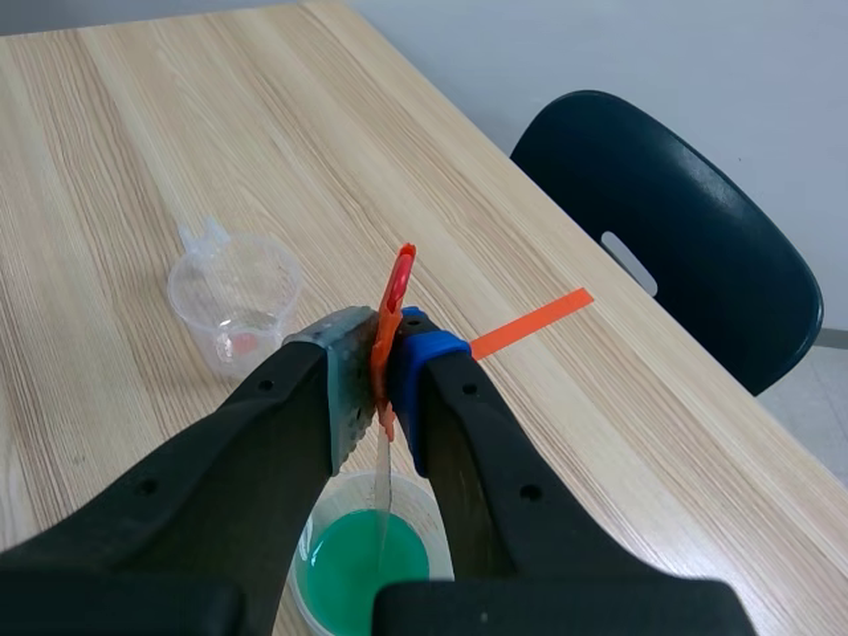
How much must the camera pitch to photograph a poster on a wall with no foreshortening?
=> approximately 54°
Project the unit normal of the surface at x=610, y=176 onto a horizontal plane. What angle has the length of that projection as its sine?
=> approximately 69°
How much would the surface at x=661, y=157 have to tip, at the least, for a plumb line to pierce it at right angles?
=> approximately 46°
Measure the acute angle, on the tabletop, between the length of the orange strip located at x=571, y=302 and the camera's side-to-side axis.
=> approximately 33°
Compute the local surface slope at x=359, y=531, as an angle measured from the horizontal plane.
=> approximately 18°
